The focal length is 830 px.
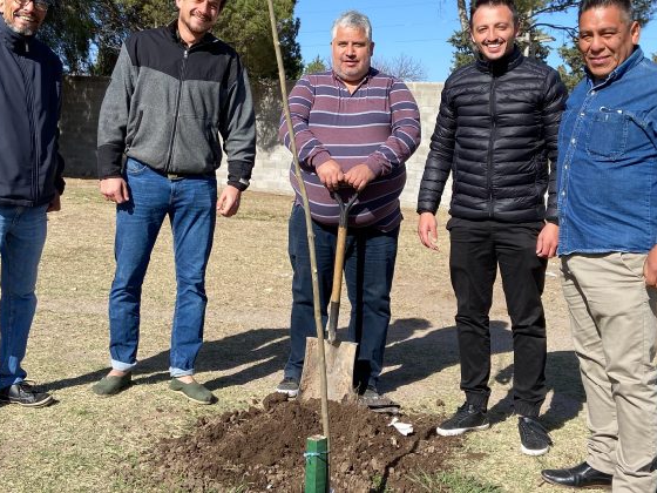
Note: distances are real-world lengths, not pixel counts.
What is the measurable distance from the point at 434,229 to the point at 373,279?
430 mm

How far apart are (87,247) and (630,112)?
7.42 m

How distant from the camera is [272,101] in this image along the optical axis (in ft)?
65.7

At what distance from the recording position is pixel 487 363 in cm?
418

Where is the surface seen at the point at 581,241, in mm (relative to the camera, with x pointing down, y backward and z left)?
(-21, -3332, -1015)

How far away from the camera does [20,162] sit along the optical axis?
3.89 meters

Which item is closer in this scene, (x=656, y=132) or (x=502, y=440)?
(x=656, y=132)

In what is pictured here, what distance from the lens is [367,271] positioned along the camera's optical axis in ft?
14.3

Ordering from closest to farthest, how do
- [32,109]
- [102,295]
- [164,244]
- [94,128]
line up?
[32,109], [102,295], [164,244], [94,128]

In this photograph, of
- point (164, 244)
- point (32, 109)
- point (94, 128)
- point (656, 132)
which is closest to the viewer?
point (656, 132)

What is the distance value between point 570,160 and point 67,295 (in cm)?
485

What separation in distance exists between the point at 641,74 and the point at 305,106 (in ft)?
5.72

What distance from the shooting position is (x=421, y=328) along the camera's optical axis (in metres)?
6.59

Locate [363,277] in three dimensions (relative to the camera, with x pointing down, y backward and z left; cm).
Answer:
(16, -439, -18)

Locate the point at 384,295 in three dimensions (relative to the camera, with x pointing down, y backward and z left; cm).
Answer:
(26, -438, -29)

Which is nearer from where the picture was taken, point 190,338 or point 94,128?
point 190,338

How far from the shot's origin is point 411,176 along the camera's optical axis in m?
17.0

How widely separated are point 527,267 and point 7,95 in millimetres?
2574

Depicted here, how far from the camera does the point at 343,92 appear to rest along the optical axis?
14.0ft

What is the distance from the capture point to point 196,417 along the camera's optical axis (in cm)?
419

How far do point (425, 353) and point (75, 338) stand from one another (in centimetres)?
237

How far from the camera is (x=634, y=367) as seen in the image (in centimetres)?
321

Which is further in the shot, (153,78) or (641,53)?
(153,78)
